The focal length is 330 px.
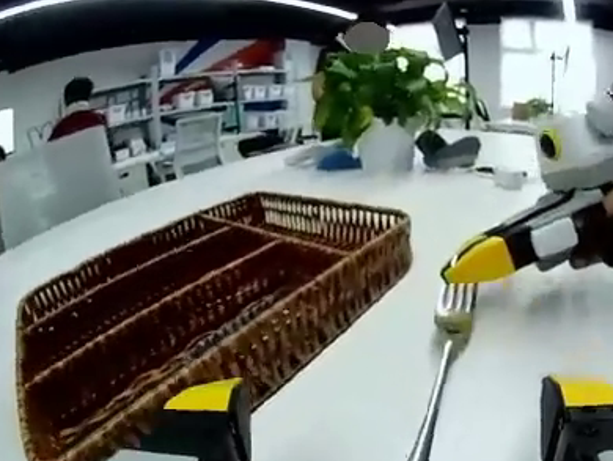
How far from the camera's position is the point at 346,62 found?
678 mm

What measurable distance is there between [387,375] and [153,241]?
0.30 metres

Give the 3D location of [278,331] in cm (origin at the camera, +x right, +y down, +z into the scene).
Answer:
(-1.7, 5.7, 18.7)

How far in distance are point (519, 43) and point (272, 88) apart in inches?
150.25

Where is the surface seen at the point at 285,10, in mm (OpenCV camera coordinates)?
(-487, -3129, 4041)

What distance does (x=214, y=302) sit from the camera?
0.25 meters

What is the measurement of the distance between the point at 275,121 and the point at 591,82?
4738mm

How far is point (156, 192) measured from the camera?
87.5 centimetres

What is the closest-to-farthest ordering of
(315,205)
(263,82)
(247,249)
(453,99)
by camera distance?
1. (247,249)
2. (315,205)
3. (453,99)
4. (263,82)

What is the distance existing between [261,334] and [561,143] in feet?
0.81

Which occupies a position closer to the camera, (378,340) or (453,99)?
(378,340)

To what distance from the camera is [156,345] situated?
0.700 ft

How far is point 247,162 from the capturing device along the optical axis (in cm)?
110.7

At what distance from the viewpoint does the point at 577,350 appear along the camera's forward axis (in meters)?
0.16

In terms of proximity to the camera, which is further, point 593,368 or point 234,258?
point 234,258

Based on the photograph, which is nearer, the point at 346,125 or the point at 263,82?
the point at 346,125

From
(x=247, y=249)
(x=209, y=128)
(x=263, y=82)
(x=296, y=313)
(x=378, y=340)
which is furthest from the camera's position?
(x=263, y=82)

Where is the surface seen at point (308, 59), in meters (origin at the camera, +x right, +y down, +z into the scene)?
(-0.089, -2.857, 5.085)

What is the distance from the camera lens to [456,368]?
0.587 feet

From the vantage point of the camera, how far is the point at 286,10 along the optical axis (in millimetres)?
4042

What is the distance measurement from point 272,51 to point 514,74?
3680mm

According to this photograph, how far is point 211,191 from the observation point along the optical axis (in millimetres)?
766

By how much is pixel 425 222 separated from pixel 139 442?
0.40 metres
